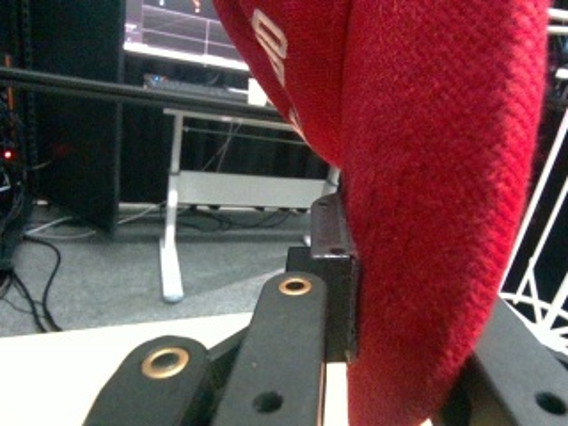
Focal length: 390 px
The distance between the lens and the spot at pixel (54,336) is 45cm.
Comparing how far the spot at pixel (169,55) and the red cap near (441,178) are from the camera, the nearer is the red cap near (441,178).
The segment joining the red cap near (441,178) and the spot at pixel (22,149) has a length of 190cm.
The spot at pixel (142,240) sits 178cm from the camera.
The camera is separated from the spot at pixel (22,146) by 162cm.
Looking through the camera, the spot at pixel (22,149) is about 162cm away.
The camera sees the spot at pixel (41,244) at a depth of 162cm.
